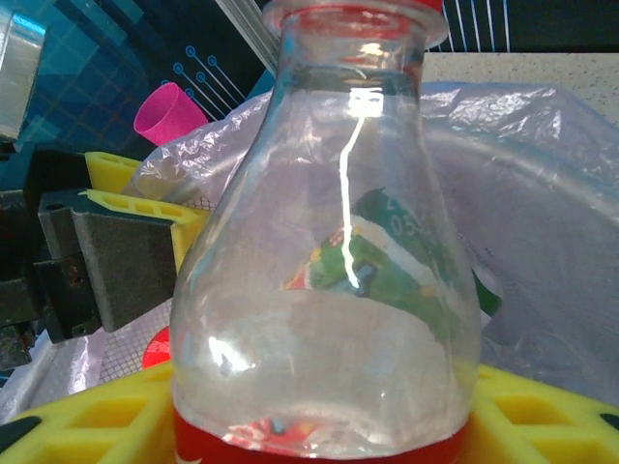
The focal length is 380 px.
Query: From the camera, how far is point x=37, y=347 in inches? Leave out the unit.
Result: 7.1
Query: How much distance separates the camera from point x=3, y=190 in inches? Leave out the unit.
Result: 5.5
Query: What's the depth to point x=4, y=109 in inches? Leave out the unit.
Result: 5.0
Query: From where this photo was taken, how far away is point x=344, y=287 in inches? Leave out the unit.
Result: 2.5
Query: Point x=3, y=190 from point x=152, y=388, distance in inches? Leave out the unit.
Result: 4.6
Query: what depth is point x=152, y=388 at
(Unit: inches) Leave out the unit.
Result: 2.9
